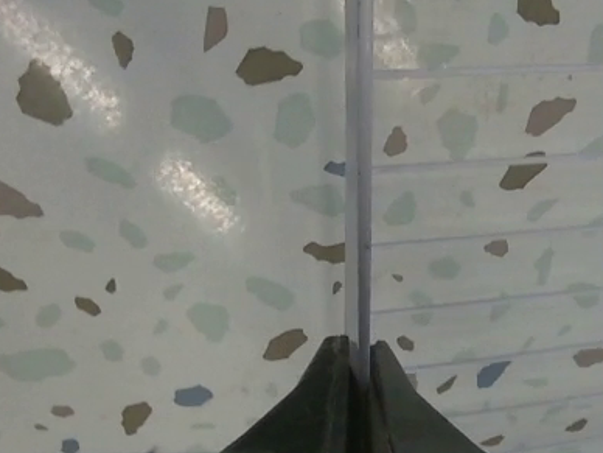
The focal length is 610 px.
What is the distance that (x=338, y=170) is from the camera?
223 mm

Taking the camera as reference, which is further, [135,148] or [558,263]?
[558,263]

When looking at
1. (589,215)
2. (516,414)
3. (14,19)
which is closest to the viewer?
(14,19)

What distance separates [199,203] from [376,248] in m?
0.070

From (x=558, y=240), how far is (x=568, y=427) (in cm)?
12.3

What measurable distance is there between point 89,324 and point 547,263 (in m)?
0.189

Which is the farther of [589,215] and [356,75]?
[589,215]

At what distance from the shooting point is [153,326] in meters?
0.243

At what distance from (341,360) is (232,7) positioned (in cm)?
12.2

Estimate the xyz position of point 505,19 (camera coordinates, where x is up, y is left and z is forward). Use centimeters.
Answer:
(7.0, -6.9, 20.5)

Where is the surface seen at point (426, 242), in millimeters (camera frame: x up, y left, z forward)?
(-6, -50, 243)

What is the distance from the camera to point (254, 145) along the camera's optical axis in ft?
0.704

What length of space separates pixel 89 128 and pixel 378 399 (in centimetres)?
14.6

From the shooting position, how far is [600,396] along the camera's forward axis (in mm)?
303

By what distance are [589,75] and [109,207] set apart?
0.178 m

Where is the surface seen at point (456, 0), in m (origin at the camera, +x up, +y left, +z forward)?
(0.073, -0.051, 0.200)

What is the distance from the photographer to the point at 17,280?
0.226 m

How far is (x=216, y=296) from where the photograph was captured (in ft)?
0.790

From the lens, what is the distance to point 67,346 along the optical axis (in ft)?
0.795

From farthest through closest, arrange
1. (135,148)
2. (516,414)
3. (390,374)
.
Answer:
(516,414) → (135,148) → (390,374)

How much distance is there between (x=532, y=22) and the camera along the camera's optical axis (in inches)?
8.13

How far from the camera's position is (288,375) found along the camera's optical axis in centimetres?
26.5

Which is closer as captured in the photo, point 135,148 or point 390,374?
point 390,374
